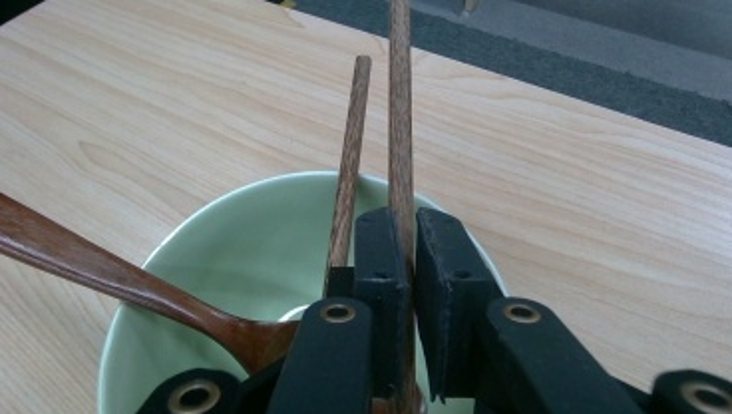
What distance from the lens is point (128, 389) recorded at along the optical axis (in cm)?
12.6

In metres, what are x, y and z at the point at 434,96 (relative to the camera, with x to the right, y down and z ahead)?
(0.045, -0.072, 0.285)

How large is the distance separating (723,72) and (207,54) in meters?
1.439

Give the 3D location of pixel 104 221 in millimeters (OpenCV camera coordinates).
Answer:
(-142, 8, 234)

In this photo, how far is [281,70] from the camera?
0.995ft

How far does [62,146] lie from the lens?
0.267 metres

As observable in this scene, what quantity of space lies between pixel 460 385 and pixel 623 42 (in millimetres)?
1506

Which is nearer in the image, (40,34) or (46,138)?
(46,138)

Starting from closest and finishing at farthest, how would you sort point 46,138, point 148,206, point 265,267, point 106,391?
point 106,391 → point 265,267 → point 148,206 → point 46,138

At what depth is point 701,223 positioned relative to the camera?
8.82 inches

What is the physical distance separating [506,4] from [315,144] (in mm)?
1386

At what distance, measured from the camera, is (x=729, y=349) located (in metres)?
0.186

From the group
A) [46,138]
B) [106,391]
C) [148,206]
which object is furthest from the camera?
[46,138]

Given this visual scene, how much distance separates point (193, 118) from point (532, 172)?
211 millimetres

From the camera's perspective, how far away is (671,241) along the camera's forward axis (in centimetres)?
21.8

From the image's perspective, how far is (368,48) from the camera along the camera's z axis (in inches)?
12.42

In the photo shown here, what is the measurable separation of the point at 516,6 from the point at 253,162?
1.412 m

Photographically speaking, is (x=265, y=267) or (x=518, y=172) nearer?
(x=265, y=267)

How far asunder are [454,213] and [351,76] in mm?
128

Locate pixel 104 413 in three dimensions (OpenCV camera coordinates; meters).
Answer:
(-0.070, 0.055, 0.114)

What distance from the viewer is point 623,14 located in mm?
1358

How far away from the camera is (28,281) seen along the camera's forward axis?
0.214 m

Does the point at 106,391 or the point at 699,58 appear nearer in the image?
the point at 106,391
